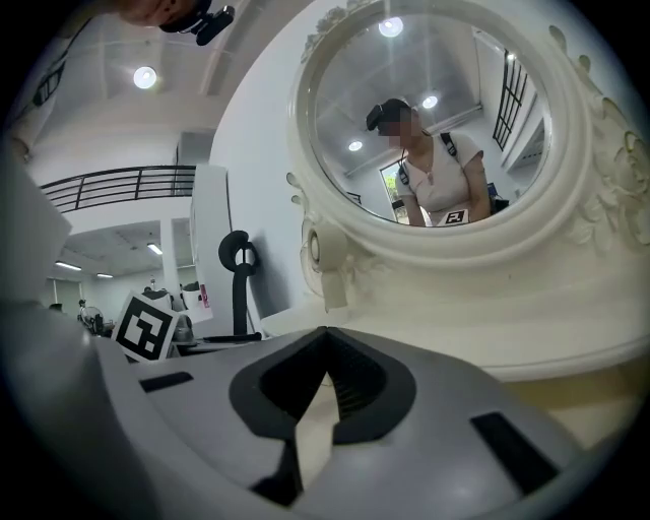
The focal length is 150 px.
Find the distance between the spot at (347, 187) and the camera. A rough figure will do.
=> 28 cm.
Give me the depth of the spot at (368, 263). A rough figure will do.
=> 24 cm.
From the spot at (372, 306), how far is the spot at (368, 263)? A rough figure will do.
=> 8 cm.
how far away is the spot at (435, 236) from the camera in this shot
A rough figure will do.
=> 16 cm.
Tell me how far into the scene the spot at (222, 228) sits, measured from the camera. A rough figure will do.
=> 101 cm.
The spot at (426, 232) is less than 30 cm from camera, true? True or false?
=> True.
